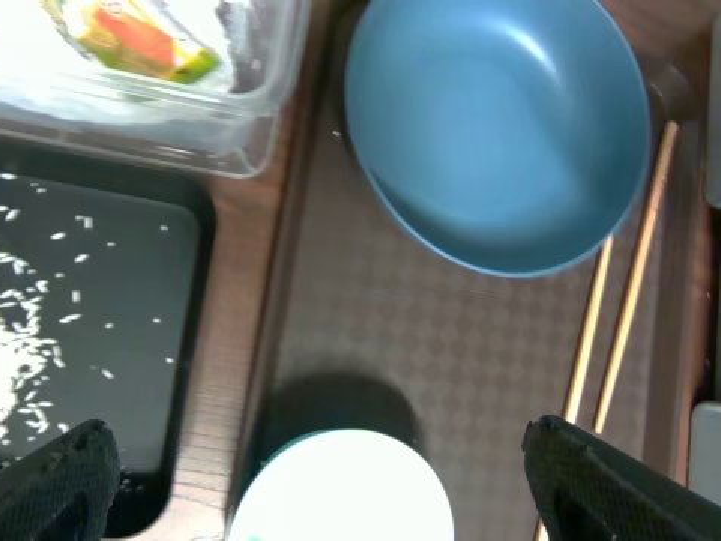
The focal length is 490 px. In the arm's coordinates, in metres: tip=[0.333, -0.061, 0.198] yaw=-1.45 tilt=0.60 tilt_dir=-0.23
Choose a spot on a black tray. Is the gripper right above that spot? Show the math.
Black tray: at (141, 277)
Where the gripper would land: (236, 358)
Offset right in the image: about -0.057 m
Offset up in the image: about 0.047 m
Image right, in the arm's axes = (cos(yaw), sin(yaw)) = (cos(-1.45), sin(-1.45)) = (0.121, -0.993)
Image up, in the arm's axes = (-sin(yaw), cos(yaw)) = (0.993, 0.121)
Move = offset right * image right + offset up * image up = -0.057 * (0.121, -0.993) + 0.047 * (0.993, 0.121) = (0.040, 0.062) m
Goal = tip + move = (0.333, -0.061) + (0.040, 0.062) = (0.373, 0.001) m
Distance to move = sqrt(0.040^2 + 0.062^2) = 0.074 m
Lined up (within 0.02 m)? 0.074 >= 0.02, so no
